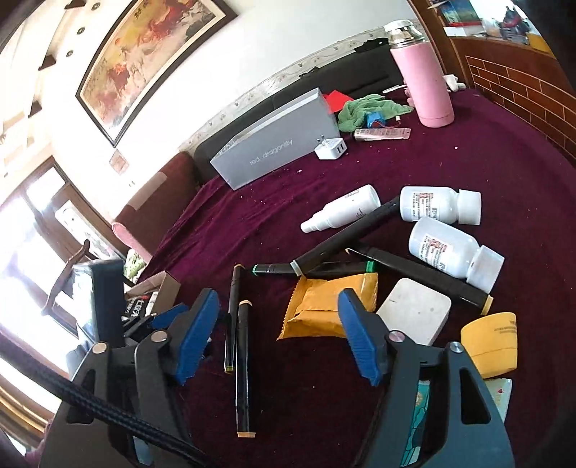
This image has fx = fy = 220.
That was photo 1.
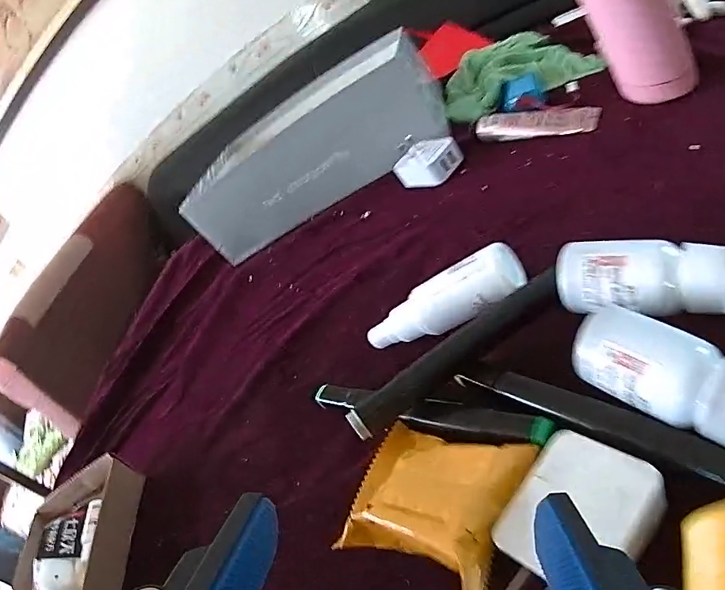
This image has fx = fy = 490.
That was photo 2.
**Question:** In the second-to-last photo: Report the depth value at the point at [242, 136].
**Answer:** 0.591 meters

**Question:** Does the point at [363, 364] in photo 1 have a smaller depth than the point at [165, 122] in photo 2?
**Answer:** yes

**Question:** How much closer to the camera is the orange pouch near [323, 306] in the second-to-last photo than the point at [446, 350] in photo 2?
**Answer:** 0.066 meters

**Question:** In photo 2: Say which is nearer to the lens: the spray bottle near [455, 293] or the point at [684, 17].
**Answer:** the spray bottle near [455, 293]

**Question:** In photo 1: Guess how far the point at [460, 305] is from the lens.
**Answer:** 0.112 meters

